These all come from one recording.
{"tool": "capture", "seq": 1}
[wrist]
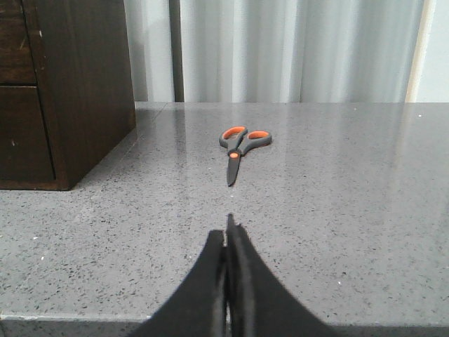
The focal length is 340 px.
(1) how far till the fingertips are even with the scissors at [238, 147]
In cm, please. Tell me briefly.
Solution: About 36 cm along the axis.
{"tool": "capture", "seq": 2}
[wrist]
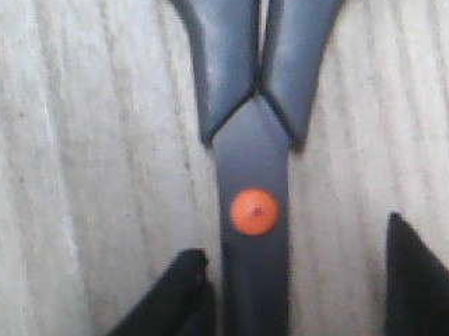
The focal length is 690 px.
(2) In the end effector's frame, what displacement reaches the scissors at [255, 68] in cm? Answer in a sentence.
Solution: That's 1 cm left, 3 cm up and 5 cm forward.
